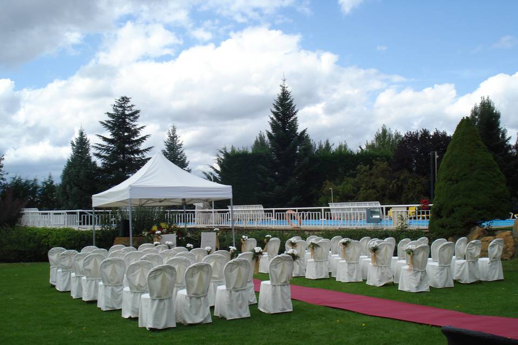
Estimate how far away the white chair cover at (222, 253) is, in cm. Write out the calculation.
Edge pixels: (216, 250), (231, 259)
True span ≈ 35.6 cm
Span in pixels = √((231 − 216)² + (259 − 250)²) = 17 px
Focal length ≈ 490 px
Depth = focal length × true span ÷ span in pixels = 490 × 35.6 ÷ 17 = 1026.1 cm
